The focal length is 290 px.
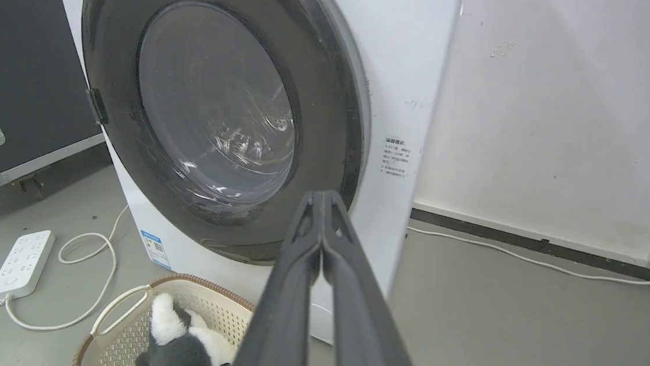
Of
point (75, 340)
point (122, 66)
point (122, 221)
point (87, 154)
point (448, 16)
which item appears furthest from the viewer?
point (87, 154)

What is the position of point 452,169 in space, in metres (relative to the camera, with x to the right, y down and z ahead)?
(0.381, -0.040, 0.870)

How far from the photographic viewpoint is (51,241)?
2.699 ft

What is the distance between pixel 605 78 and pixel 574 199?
31.6 centimetres

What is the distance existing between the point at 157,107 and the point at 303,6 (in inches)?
13.95

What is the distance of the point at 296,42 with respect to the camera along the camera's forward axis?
0.29m

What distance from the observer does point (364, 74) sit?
1.006ft

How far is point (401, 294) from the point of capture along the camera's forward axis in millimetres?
747

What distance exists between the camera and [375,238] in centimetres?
40.5

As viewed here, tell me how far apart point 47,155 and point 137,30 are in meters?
0.91

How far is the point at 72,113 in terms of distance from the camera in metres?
1.00

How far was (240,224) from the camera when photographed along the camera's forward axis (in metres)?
0.46

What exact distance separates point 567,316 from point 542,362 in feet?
0.56

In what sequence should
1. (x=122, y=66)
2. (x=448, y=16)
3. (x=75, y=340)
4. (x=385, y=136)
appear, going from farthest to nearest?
(x=75, y=340)
(x=122, y=66)
(x=385, y=136)
(x=448, y=16)

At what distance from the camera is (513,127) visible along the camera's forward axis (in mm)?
756

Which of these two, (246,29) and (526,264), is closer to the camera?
(246,29)

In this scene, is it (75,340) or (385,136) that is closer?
(385,136)

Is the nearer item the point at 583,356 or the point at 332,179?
the point at 332,179

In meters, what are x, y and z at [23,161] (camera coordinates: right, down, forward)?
(-1.013, -0.073, 0.892)

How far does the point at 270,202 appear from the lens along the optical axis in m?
0.42

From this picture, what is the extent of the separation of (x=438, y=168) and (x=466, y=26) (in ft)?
1.26

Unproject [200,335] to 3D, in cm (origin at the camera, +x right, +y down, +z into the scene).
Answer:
(-22.1, 27.0, 49.5)

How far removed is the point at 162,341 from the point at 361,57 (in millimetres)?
551
